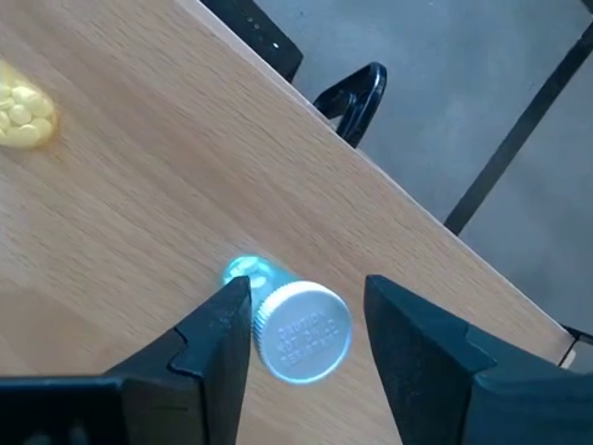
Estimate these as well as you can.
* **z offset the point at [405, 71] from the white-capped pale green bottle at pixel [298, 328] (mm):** 1134
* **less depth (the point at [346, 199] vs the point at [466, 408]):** point at [466, 408]
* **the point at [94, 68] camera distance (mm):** 144
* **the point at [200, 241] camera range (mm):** 162
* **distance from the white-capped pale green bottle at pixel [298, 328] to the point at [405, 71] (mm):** 1277
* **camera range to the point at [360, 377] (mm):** 184
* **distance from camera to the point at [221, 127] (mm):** 161
